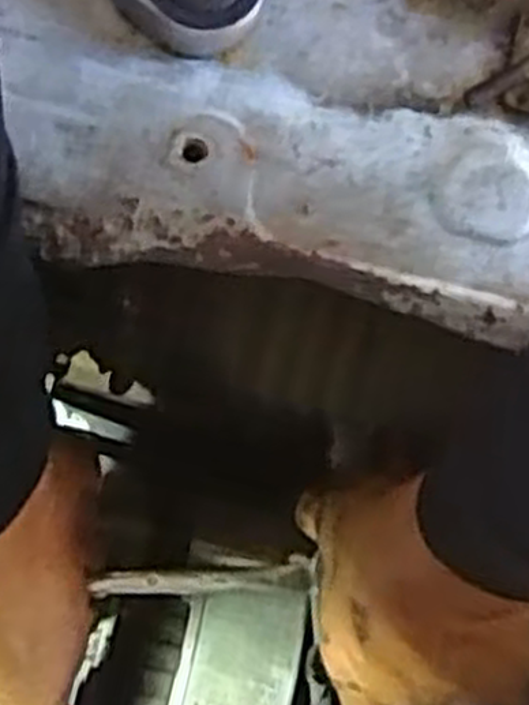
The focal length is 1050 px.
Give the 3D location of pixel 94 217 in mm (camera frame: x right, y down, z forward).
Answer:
(-55, -43, 334)

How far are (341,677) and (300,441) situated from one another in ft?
0.640

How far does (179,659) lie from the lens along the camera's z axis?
1.599ft

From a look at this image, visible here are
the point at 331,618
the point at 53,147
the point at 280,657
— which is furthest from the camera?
the point at 280,657

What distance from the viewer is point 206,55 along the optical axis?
1.167ft

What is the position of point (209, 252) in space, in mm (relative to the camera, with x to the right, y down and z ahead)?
(-18, -32, 339)

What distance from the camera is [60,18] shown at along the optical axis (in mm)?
353

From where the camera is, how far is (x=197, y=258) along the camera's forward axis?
1.118ft

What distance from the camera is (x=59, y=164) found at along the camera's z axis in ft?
1.091

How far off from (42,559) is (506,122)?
223 millimetres

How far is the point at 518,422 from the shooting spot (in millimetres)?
334

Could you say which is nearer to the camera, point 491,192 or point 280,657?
point 491,192

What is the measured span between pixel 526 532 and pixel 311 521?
156mm

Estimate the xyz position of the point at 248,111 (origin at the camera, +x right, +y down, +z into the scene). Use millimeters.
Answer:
(-5, -81, 348)

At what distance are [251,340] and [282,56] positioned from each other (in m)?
0.141

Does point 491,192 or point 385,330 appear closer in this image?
point 491,192

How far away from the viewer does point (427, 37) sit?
37.1cm

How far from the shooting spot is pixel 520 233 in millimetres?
348

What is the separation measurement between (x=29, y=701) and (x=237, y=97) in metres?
0.226

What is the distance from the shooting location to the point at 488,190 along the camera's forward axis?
348 mm

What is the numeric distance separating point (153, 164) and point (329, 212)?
5.9 cm

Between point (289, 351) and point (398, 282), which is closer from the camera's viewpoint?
point (398, 282)

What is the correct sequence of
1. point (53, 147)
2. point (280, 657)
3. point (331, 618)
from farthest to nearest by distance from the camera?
point (280, 657) → point (331, 618) → point (53, 147)
